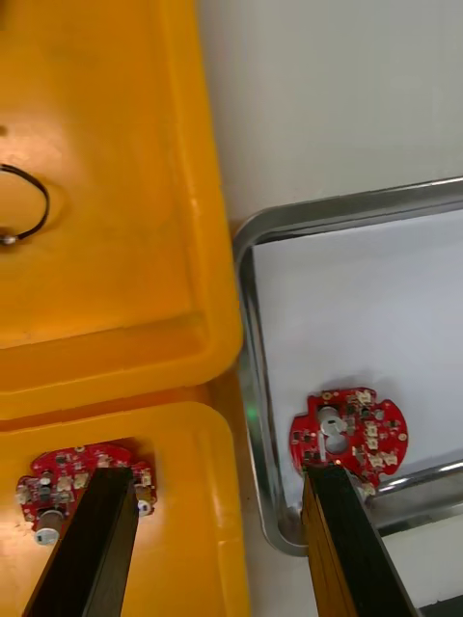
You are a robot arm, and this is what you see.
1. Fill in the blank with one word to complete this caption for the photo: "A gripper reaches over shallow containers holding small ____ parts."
Electronic
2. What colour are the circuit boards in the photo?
Red
3. Say the depth of point column 292, row 420. Answer in inches. Answer in JSON.
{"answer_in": 11.3}
4. From where this photo was taken, how far away is the bin near column 193, row 492, in inches? Answer in JSON.
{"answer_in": 11.3}
5. Estimate the camera's range to the tray near column 309, row 337. Answer in inches. Answer in JSON.
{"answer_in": 10.8}
6. Tell me how far into the scene point column 156, row 483 sits, measured from the camera. Answer in inches. Answer in JSON.
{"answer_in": 11.0}
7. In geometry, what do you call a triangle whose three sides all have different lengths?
A scalene triangle
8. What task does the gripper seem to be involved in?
Sorting or moving electronic parts
